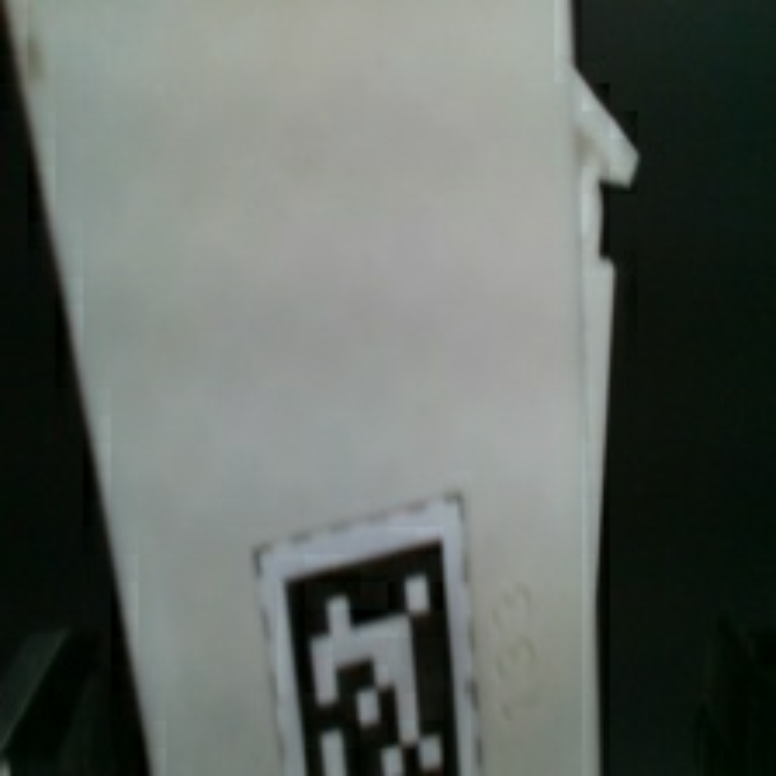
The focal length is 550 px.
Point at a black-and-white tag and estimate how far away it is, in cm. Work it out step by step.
Location: (368, 625)
Edges: (273, 653), (469, 635)
Size in the image = √((469 - 273)² + (653 - 635)²) = 197 px
Actual size ≈ 2.4 cm
Distance = focal length · actual size / size in the image = 550 · 2.4 / 197 = 6.7 cm
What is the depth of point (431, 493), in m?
0.064
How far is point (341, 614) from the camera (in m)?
0.066
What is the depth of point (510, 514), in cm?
6.5
